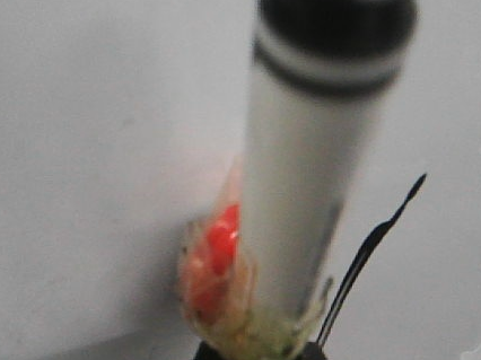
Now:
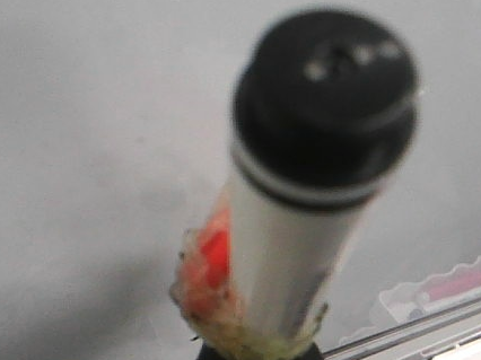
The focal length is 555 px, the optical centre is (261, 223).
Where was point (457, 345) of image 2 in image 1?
out of view
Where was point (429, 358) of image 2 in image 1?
out of view
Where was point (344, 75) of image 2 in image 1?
out of view
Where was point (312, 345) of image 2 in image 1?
on the gripper
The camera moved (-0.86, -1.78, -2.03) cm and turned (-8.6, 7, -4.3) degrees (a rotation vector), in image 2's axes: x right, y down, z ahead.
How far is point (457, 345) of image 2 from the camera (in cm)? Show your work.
Match in image 1: out of view, so can't triangulate
Depth by eye ≈ 48.9 cm
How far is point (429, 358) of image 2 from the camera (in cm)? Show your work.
Match in image 1: out of view, so can't triangulate
Depth by eye ≈ 47.4 cm
